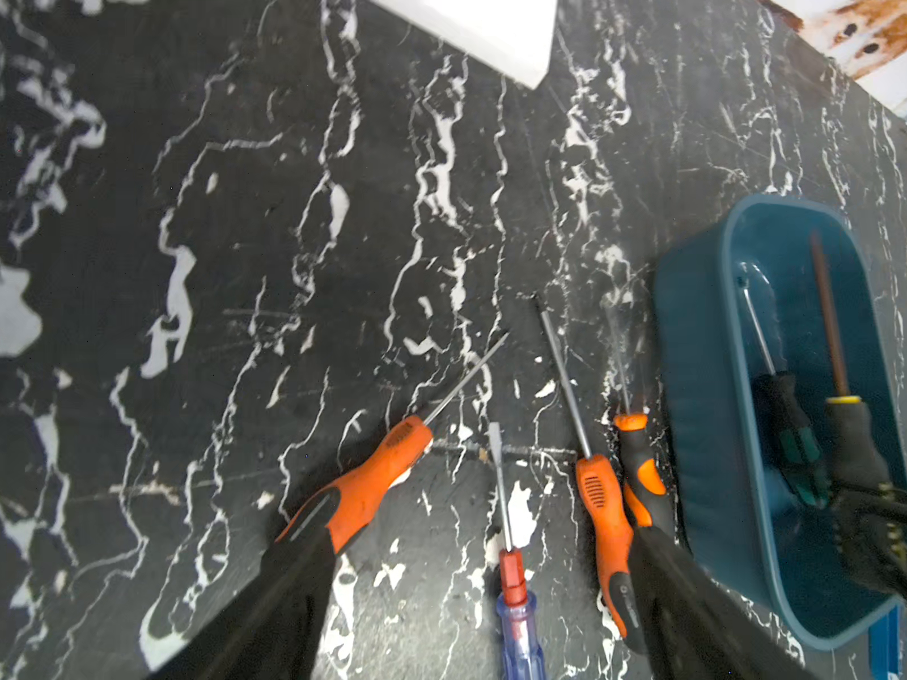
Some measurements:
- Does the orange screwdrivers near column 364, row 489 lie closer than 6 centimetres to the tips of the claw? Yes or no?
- No.
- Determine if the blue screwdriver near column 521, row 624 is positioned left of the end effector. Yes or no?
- No.
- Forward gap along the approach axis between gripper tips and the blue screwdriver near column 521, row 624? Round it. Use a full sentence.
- The approach-axis offset between the TCP and the blue screwdriver near column 521, row 624 is 2 inches.
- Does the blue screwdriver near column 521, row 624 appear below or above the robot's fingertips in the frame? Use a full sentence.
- The blue screwdriver near column 521, row 624 appears below the robot's fingertips in the frame.
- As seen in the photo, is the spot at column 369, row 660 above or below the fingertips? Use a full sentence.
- In the photo, the spot at column 369, row 660 is below the fingertips.
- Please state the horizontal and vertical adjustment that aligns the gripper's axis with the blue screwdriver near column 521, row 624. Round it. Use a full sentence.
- To line the gripper up with the blue screwdriver near column 521, row 624 in its own frame, it should move 1 inch right and 5 inches down.
